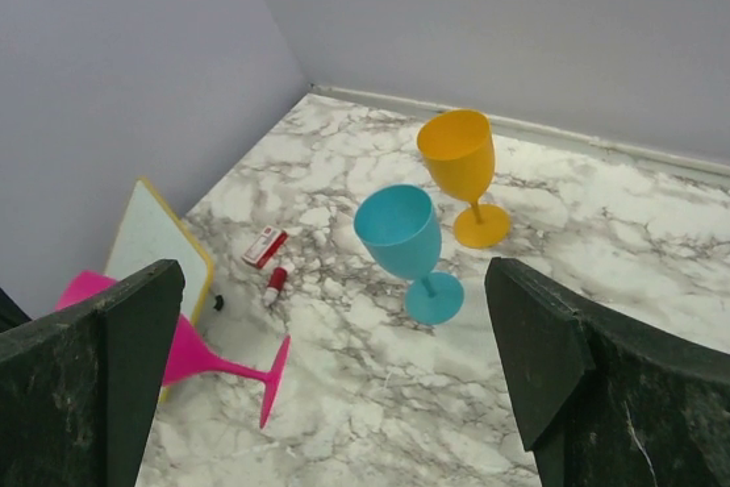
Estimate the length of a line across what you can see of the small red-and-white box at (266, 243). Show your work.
Actual size ≈ 6.8 cm
Opposite edges: (250, 263), (279, 229)
Apparent size = √((279 - 250)² + (263 - 229)²) = 45 px
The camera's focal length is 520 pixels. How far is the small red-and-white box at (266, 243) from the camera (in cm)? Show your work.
Depth = focal length · actual size / apparent size = 520 · 6.8 / 45 = 78.6 cm
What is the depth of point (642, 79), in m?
0.61
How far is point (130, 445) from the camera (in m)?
0.12
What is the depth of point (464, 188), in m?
0.59
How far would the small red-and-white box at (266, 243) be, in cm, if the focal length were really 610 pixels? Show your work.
Depth = focal length · actual size / apparent size = 610 · 6.8 / 45 = 92.2 cm
